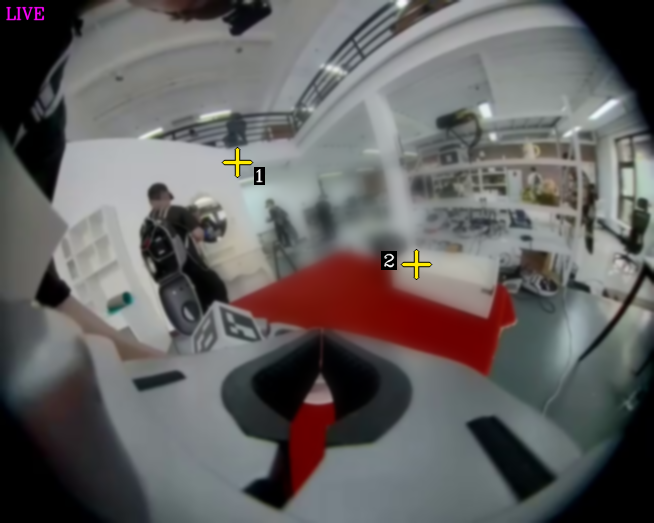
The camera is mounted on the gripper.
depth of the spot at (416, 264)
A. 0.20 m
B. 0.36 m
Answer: B
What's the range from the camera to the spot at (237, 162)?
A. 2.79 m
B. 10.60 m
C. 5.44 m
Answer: A
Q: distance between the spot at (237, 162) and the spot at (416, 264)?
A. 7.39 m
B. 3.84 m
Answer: B
